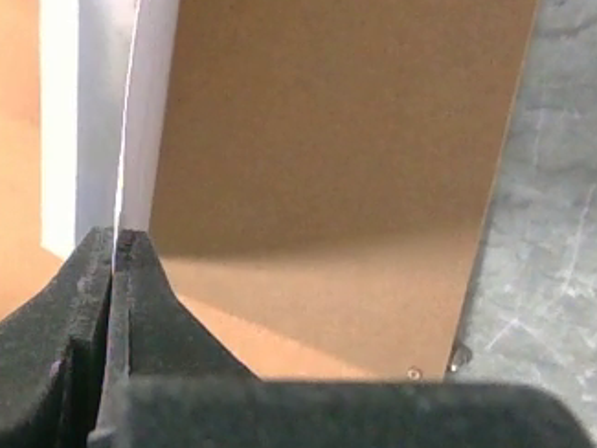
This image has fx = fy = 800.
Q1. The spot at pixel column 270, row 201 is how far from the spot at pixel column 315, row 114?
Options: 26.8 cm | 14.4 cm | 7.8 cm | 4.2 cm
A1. 4.2 cm

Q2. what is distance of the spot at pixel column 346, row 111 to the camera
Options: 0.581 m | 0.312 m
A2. 0.312 m

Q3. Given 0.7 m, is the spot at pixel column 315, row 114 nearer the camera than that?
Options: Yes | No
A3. Yes

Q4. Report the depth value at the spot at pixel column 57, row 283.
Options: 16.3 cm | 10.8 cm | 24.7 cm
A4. 10.8 cm

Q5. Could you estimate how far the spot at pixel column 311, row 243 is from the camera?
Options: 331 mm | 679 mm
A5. 331 mm

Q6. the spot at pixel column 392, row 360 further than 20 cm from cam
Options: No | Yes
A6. Yes

